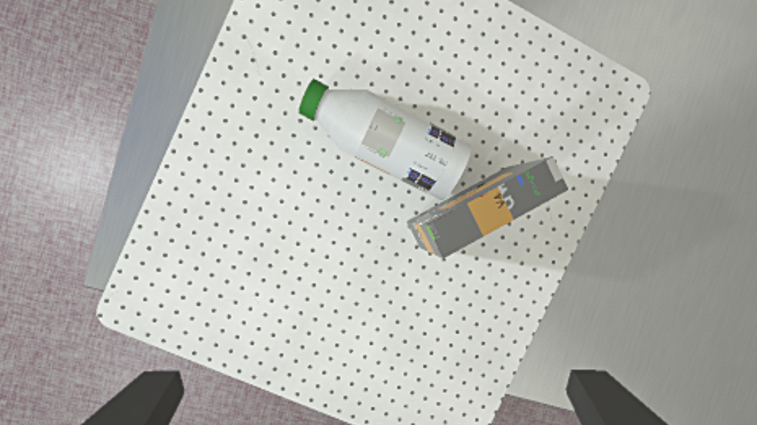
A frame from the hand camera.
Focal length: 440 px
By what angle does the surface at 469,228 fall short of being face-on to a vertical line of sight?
~0 degrees.

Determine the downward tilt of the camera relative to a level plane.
~84 degrees.

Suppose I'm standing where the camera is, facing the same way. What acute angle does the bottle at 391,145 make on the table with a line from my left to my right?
~26 degrees.

